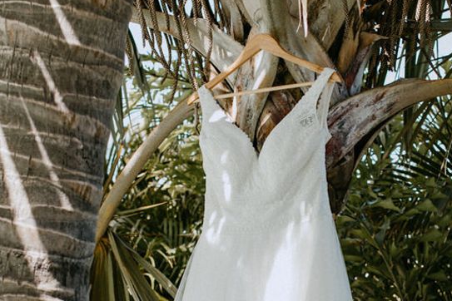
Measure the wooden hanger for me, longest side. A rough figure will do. roughly 0.4m
